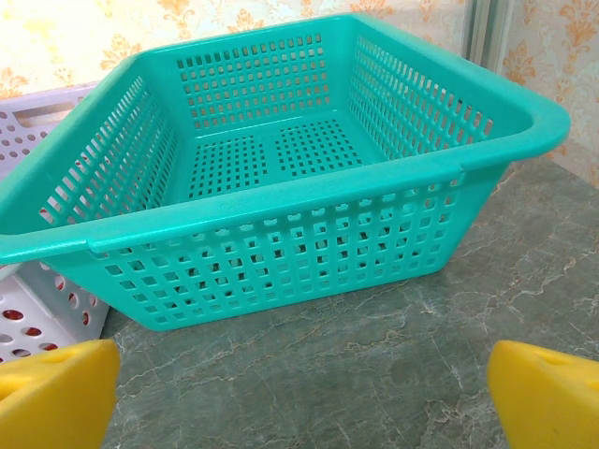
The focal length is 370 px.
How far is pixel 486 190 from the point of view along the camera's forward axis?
0.166m

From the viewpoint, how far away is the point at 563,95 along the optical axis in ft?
1.196

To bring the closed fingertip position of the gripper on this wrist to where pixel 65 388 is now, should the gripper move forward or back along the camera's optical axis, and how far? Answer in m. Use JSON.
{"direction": "back", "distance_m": 0.020}

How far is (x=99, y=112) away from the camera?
0.884ft

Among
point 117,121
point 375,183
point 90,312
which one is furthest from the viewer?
point 117,121

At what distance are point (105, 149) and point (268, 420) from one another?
0.680ft

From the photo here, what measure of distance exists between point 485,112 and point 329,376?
0.159m

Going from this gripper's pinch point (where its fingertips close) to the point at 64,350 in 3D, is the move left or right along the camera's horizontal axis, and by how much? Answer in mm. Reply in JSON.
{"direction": "left", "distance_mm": 56}

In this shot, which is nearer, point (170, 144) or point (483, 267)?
point (483, 267)

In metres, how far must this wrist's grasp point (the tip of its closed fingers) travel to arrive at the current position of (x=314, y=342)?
0.115

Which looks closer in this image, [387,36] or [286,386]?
[286,386]

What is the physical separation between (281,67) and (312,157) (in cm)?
13.0

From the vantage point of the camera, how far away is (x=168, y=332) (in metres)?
0.222

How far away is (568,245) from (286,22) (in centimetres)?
36.2

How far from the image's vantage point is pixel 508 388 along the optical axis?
0.279ft

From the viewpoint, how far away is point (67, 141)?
219 millimetres

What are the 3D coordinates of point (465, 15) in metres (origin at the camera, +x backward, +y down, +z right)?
(-0.441, -0.251, 0.198)

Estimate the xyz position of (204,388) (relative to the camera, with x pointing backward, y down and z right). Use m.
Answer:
(-0.191, 0.088, -0.052)

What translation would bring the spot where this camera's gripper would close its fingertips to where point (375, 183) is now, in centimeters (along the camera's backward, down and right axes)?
(-4.4, -4.9, 2.7)

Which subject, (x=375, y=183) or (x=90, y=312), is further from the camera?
(x=90, y=312)

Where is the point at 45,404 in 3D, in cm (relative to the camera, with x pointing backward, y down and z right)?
(-6.8, 3.4, -4.8)

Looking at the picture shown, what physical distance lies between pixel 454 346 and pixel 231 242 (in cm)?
12.7

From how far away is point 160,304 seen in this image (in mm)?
189

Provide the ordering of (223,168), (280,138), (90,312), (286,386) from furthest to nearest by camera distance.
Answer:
(280,138)
(223,168)
(90,312)
(286,386)

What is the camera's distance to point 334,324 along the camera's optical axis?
21.2 centimetres

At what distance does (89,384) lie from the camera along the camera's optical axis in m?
0.081

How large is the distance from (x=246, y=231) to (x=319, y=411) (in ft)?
0.310
